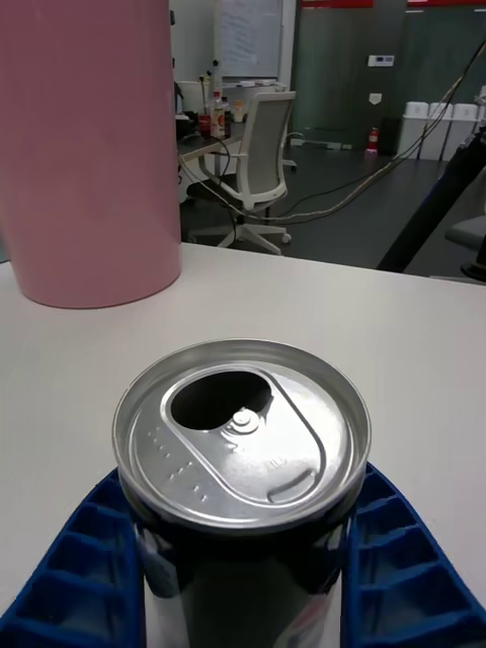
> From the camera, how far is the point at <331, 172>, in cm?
484.6 cm.
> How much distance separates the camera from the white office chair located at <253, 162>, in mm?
2191 mm.
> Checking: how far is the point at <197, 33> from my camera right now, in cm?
311.4 cm.
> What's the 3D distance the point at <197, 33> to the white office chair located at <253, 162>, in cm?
174.2 cm.
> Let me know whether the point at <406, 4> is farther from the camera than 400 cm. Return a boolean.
True
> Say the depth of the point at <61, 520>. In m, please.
0.170 m.
